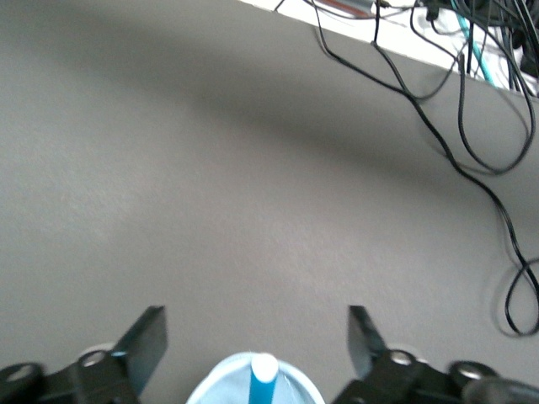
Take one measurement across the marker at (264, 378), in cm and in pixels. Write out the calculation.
Physical size ≈ 1.2 cm
Opposite edges: (251, 378), (275, 379)
Size in pixels = sqrt((275 - 251)^2 + (379 - 378)^2) = 24 px
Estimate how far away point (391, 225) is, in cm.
34.8
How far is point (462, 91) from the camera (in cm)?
43.1
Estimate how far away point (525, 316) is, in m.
0.33
